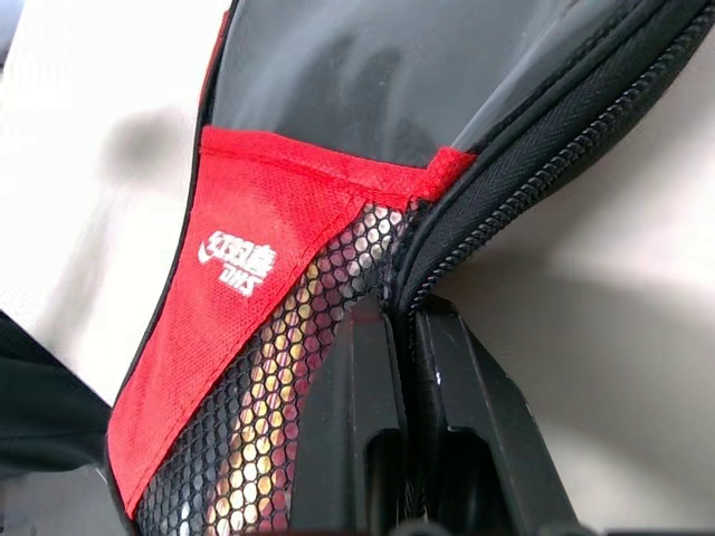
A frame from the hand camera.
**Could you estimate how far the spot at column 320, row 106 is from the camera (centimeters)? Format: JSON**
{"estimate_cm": 12.6}

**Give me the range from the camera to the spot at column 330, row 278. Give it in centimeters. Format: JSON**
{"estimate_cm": 10.1}

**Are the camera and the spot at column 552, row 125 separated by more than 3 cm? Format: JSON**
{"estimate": true}

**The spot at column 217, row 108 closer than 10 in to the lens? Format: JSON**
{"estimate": true}

